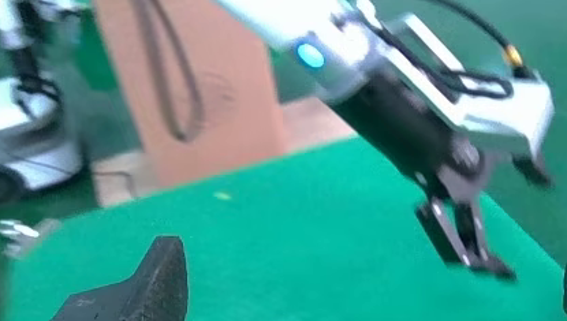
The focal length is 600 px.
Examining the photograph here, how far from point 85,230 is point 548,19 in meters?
1.942

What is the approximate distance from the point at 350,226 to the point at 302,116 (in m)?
1.108

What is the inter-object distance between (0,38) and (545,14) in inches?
70.36

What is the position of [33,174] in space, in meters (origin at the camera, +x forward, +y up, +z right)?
(1.925, -0.049, -0.766)

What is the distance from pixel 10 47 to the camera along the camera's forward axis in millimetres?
1735

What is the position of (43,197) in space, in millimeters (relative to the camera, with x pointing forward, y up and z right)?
(1953, -122, -751)

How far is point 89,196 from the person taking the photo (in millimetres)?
1925

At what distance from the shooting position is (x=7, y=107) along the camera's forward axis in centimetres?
189.9

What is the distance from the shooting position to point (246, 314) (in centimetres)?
57.2

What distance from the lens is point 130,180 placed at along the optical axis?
182.0cm

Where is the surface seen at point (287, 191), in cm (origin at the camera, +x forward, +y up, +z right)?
(73.9, -4.0, 0.7)

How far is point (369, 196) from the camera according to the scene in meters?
0.718

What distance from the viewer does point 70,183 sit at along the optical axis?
199.6cm

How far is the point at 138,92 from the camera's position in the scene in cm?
142.5

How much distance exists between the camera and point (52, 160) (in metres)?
1.930

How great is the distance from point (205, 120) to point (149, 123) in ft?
0.431

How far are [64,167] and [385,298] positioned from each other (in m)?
1.595

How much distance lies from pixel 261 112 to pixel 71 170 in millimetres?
798
